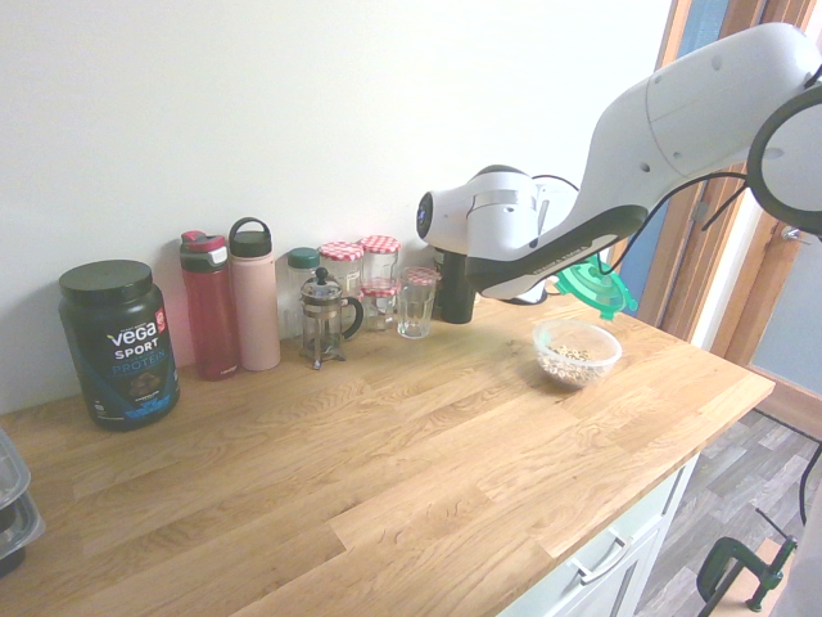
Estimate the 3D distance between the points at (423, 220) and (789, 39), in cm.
45.1
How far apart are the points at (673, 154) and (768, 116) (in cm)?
7.4
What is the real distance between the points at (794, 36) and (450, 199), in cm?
40.1
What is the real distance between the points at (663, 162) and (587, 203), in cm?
8.2
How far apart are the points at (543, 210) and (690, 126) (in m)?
0.383
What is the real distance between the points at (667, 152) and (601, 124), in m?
0.073
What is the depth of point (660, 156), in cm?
45.9
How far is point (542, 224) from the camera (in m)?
0.822
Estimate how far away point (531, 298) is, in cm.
85.4
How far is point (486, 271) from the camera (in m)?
0.645
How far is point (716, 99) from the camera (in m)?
0.412
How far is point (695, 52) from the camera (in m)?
0.436
